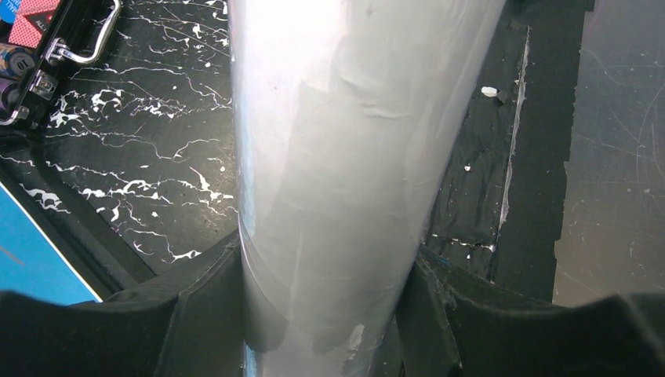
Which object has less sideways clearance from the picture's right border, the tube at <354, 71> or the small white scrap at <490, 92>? the small white scrap
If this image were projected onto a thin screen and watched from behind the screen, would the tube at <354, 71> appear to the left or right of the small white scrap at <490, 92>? right
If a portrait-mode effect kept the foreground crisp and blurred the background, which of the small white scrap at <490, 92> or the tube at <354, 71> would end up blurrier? the small white scrap
